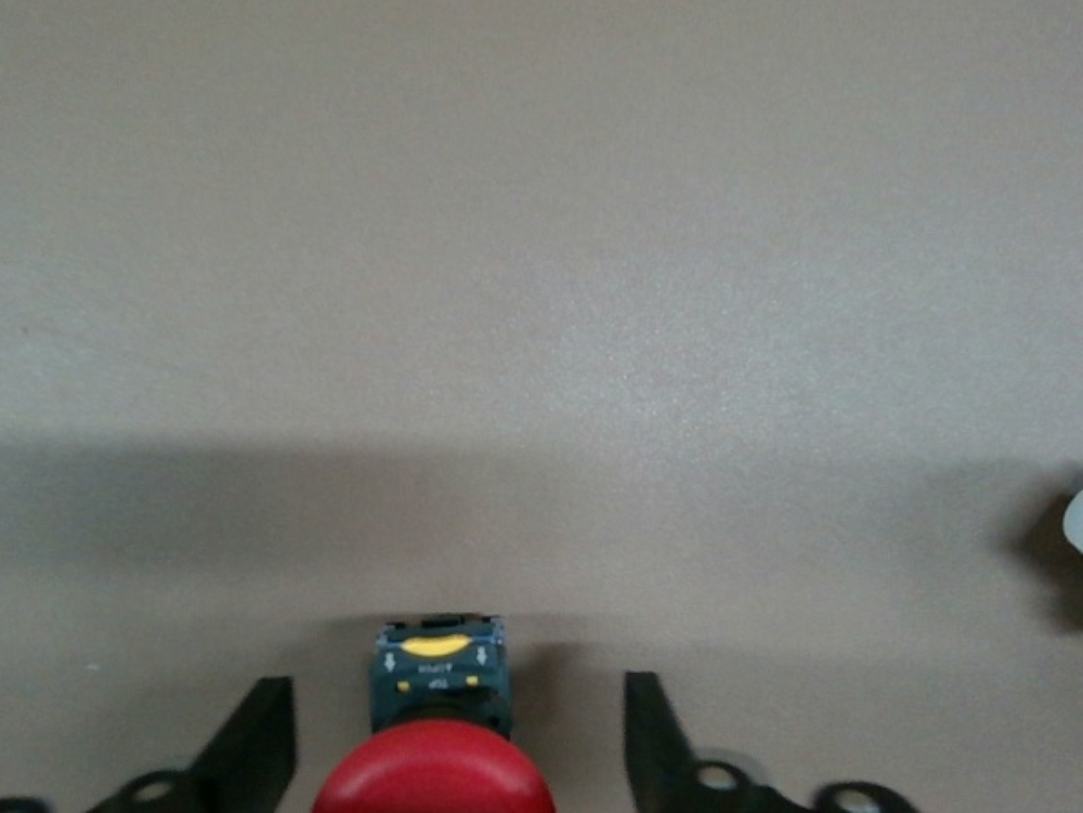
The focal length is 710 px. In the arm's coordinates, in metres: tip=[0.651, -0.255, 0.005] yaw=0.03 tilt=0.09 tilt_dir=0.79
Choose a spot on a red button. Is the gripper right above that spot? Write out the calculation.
Red button: pixel (436, 812)
Spot straight below the gripper: (460, 703)
Gap right in the image: about -0.004 m
Gap up in the image: about 0.007 m, after correcting for the viewing angle (in raw pixels, the point is below the landing spot)
Image right, in the arm's axes = (cos(yaw), sin(yaw)) = (cos(0.03), sin(0.03)) = (1.000, 0.030)
Image up, in the arm's axes = (-sin(yaw), cos(yaw)) = (-0.030, 1.000)
Move = gap right * image right + gap up * image up = -0.004 * (1.000, 0.030) + 0.007 * (-0.030, 1.000) = (-0.004, 0.007) m
New position = tip + move = (0.651, -0.255) + (-0.004, 0.007) = (0.647, -0.248) m
Distance to move = sqrt((-0.004)^2 + 0.007^2) = 0.008 m
Lined up (within 0.02 m)? 0.008 < 0.02, so yes
